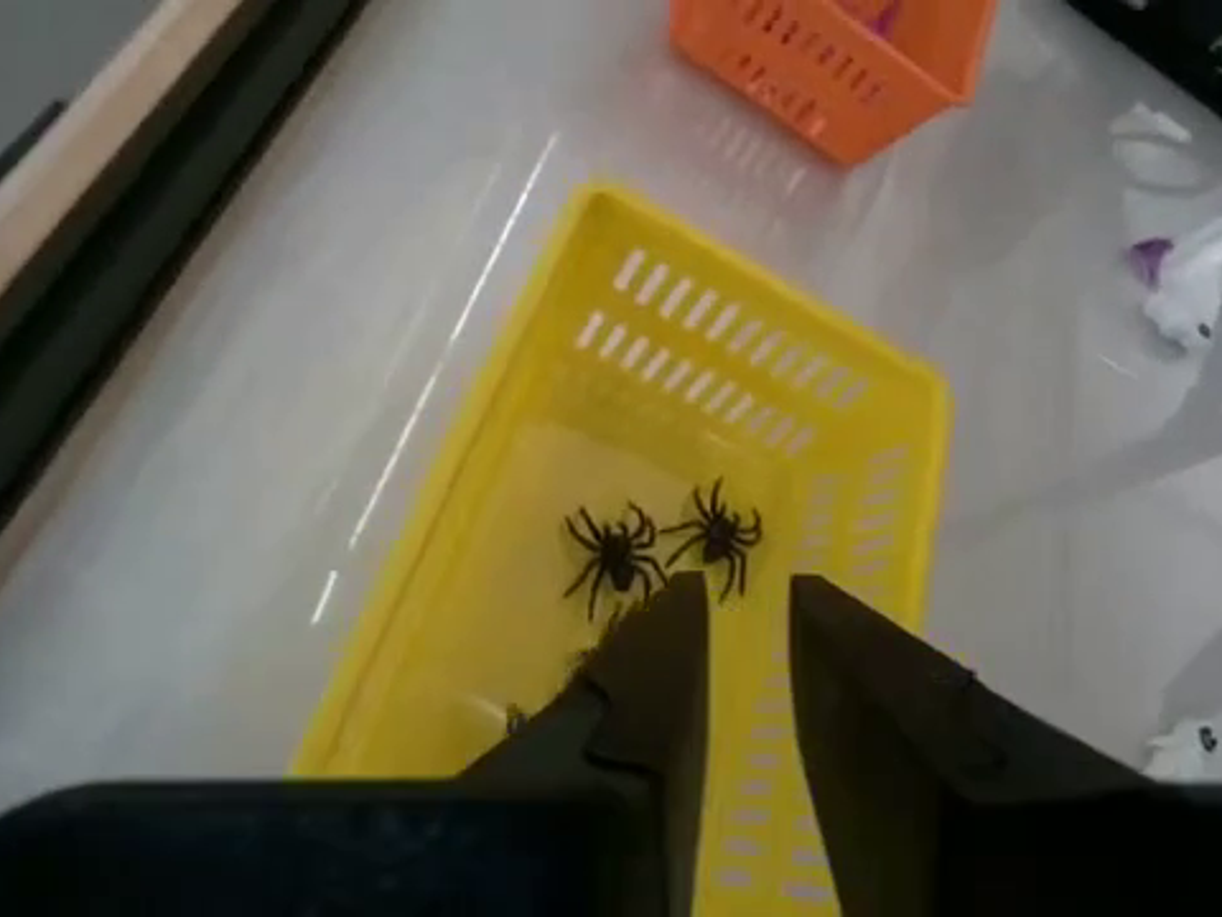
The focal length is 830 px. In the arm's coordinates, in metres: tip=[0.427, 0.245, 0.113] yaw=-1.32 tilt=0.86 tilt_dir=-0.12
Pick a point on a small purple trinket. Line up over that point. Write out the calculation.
Small purple trinket: at (1146, 253)
Spot straight below the gripper: (546, 718)
Gap right in the picture ≈ 0.279 m
Gap up in the picture ≈ 0.230 m
Picture right, in the arm's axes = (cos(yaw), sin(yaw)) = (cos(-1.32), sin(-1.32)) = (0.248, -0.969)
Picture up, in the arm's axes = (-sin(yaw), cos(yaw)) = (0.969, 0.248)
Move = gap right × picture right + gap up × picture up = 0.279 × (0.248, -0.969) + 0.230 × (0.969, 0.248) = (0.292, -0.213) m
Target = tip + move = (0.427, 0.245) + (0.292, -0.213) = (0.719, 0.032) m
Length of the move = √(0.292² + (-0.213)²) = 0.361 m
Lined up to begin with (within 0.02 m)? 0.361 ≥ 0.02, so no
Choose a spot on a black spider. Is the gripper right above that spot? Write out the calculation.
Black spider: at (729, 536)
Spot straight below the gripper: (546, 718)
Gap right in the picture ≈ 0.049 m
Gap up in the picture ≈ 0.053 m
Picture right, in the arm's axes = (cos(yaw), sin(yaw)) = (cos(-1.32), sin(-1.32)) = (0.248, -0.969)
Picture up, in the arm's axes = (-sin(yaw), cos(yaw)) = (0.969, 0.248)
Move = gap right × picture right + gap up × picture up = 0.049 × (0.248, -0.969) + 0.053 × (0.969, 0.248) = (0.064, -0.034) m
Target = tip + move = (0.427, 0.245) + (0.064, -0.034) = (0.491, 0.211) m
Length of the move = √(0.064² + (-0.034)²) = 0.072 m
Lined up (within 0.02 m)? 0.072 ≥ 0.02, so no
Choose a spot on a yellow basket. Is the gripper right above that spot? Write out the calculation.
Yellow basket: at (673, 380)
Spot straight below the gripper: (546, 718)
Gap right in the picture ≈ 0.027 m
Gap up in the picture ≈ 0.094 m
Picture right, in the arm's axes = (cos(yaw), sin(yaw)) = (cos(-1.32), sin(-1.32)) = (0.248, -0.969)
Picture up, in the arm's axes = (-sin(yaw), cos(yaw)) = (0.969, 0.248)
Move = gap right × picture right + gap up × picture up = 0.027 × (0.248, -0.969) + 0.094 × (0.969, 0.248) = (0.098, -0.003) m
Target = tip + move = (0.427, 0.245) + (0.098, -0.003) = (0.525, 0.242) m
Length of the move = √(0.098² + (-0.003)²) = 0.098 m
Lined up (within 0.02 m)? 0.098 ≥ 0.02, so no
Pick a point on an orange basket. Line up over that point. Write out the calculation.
Orange basket: at (854, 67)
Spot straight below the gripper: (546, 718)
Gap right in the picture ≈ 0.080 m
Gap up in the picture ≈ 0.213 m
Picture right, in the arm's axes = (cos(yaw), sin(yaw)) = (cos(-1.32), sin(-1.32)) = (0.248, -0.969)
Picture up, in the arm's axes = (-sin(yaw), cos(yaw)) = (0.969, 0.248)
Move = gap right × picture right + gap up × picture up = 0.080 × (0.248, -0.969) + 0.213 × (0.969, 0.248) = (0.226, -0.025) m
Target = tip + move = (0.427, 0.245) + (0.226, -0.025) = (0.653, 0.220) m
Length of the move = √(0.226² + (-0.025)²) = 0.227 m
Lined up to begin with (within 0.02 m)? 0.227 ≥ 0.02, so no
